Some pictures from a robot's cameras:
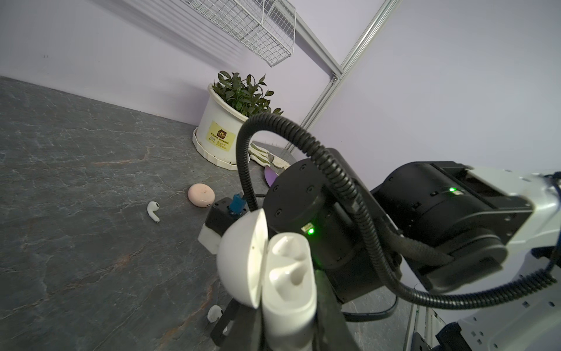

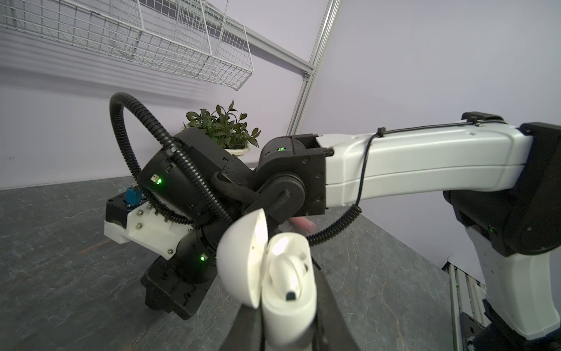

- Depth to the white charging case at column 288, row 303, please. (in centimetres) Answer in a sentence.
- I'd estimate 6.7 centimetres.
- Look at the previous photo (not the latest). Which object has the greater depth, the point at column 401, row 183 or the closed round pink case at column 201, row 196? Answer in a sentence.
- It would be the closed round pink case at column 201, row 196.
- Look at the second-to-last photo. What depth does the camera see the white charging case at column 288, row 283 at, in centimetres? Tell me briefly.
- About 7.0 centimetres.
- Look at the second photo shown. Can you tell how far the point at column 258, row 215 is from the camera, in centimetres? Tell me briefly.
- 8.6 centimetres or so.
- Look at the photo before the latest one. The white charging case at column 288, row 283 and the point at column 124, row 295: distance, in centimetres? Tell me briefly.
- roughly 25.2 centimetres
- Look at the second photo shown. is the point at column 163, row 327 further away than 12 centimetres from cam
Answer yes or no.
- yes
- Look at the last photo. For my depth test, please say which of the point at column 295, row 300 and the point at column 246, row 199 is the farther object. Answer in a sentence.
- That's the point at column 246, row 199.
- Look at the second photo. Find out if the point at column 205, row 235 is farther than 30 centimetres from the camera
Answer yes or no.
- no
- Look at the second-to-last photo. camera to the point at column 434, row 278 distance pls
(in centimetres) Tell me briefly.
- Roughly 12.9 centimetres.
